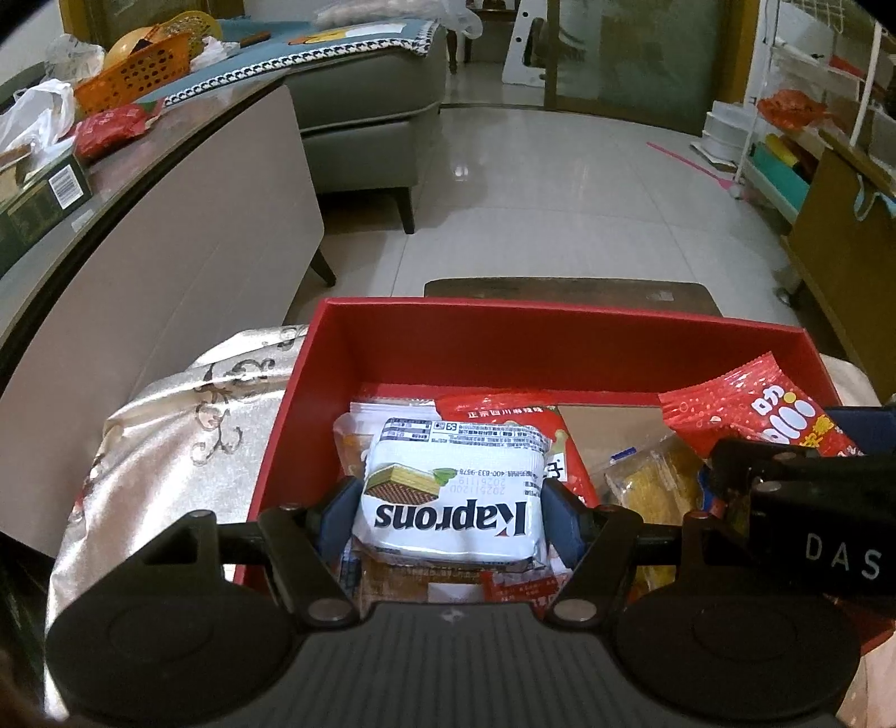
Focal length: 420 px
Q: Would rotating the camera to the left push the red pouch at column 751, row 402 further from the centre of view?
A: yes
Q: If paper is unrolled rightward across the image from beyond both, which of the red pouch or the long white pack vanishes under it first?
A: the long white pack
